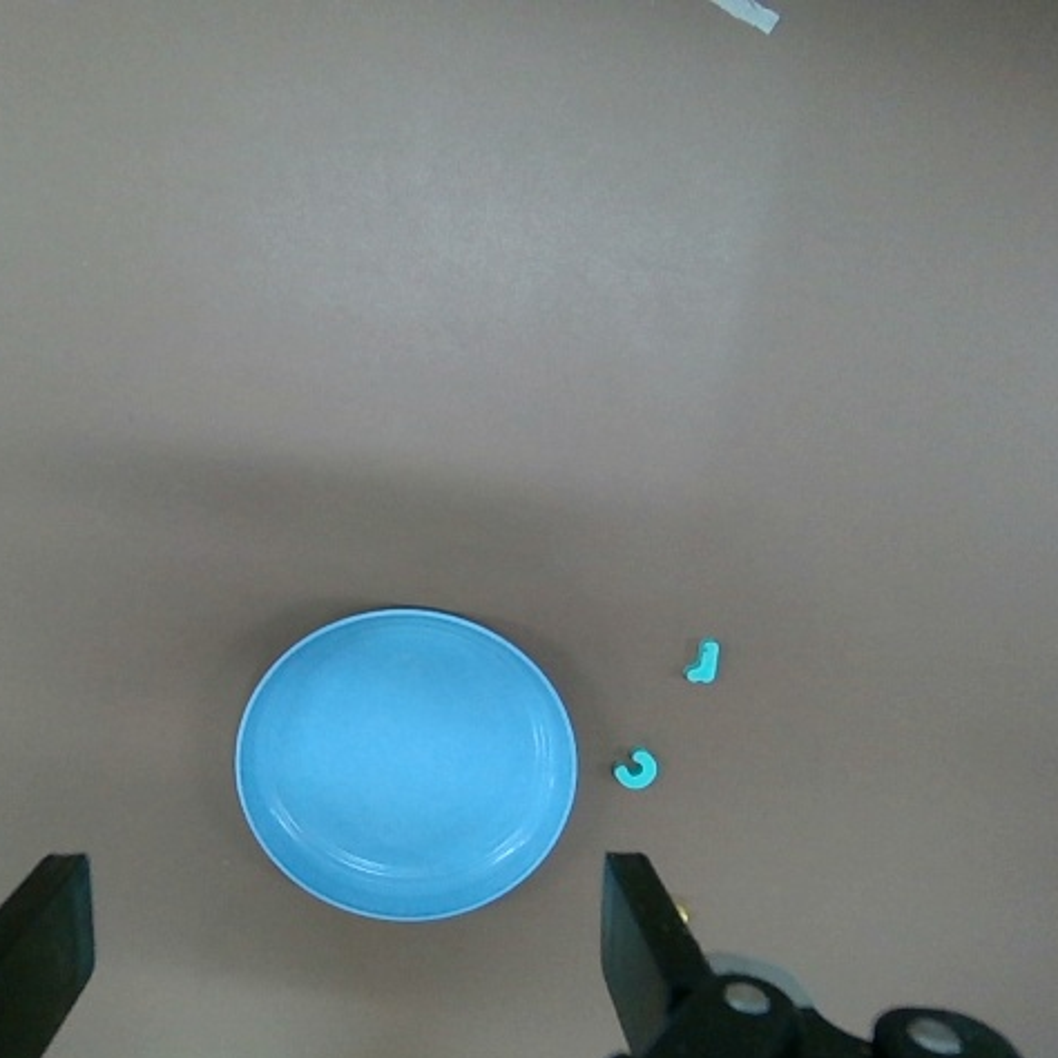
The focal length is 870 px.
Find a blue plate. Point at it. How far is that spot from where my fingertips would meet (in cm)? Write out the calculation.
Where the fingertips would meet: pixel (349, 872), depth: about 16.4 cm
Blue plate: pixel (405, 757), depth: about 52.0 cm
Ahead = object depth - fingertip depth = 52.0 - 16.4 = 35.6 cm
Right of the fingertips: about 1.1 cm
Down from the fingertips: about 6.5 cm
Total distance = sqrt(ahead^2 + right^2 + down^2) = sqrt(35.6^2 + 1.1^2 + 6.5^2) = 36.2 cm
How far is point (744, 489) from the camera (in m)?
0.48
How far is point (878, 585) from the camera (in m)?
0.49
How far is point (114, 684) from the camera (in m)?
0.52
